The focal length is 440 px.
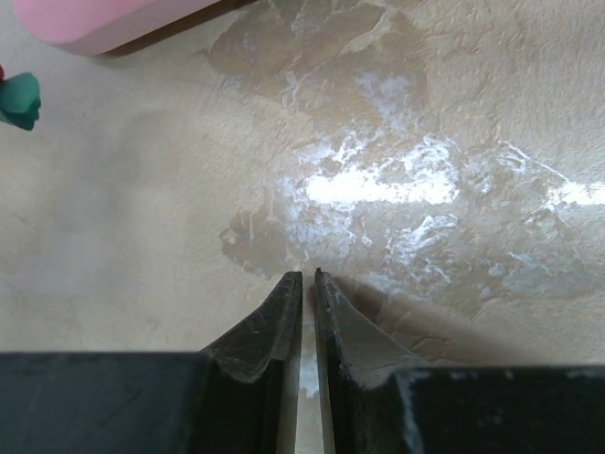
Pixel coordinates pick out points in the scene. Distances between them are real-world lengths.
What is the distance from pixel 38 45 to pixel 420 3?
10.32 inches

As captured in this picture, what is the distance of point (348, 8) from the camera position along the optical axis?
0.156m

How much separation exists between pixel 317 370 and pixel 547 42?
0.124 metres

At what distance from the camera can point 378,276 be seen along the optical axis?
141 mm

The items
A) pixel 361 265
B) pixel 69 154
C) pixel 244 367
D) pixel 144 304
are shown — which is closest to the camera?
pixel 244 367

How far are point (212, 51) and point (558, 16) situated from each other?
13.6 cm

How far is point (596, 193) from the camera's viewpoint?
109 mm

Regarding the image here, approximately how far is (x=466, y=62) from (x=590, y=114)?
0.038m

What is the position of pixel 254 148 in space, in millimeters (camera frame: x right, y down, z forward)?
(-19, -31, 175)

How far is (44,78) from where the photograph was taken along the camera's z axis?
279 millimetres

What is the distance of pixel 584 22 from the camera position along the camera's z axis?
114 mm

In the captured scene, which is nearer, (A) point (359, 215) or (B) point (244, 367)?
(B) point (244, 367)

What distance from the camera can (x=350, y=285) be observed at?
147mm

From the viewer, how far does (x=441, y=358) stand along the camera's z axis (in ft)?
0.420

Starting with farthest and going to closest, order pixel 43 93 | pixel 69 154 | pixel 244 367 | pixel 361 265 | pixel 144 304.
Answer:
pixel 43 93
pixel 69 154
pixel 144 304
pixel 361 265
pixel 244 367

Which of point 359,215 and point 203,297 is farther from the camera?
point 203,297

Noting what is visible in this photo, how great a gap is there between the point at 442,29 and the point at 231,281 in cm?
11.9

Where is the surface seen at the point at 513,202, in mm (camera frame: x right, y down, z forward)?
(59, -7, 120)

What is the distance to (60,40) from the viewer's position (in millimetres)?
213

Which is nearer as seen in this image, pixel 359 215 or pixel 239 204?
pixel 359 215

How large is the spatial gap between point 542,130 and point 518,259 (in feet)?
0.118

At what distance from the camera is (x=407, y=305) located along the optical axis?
0.443 feet

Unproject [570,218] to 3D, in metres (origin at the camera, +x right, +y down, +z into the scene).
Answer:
(0.071, -0.002, 0.112)
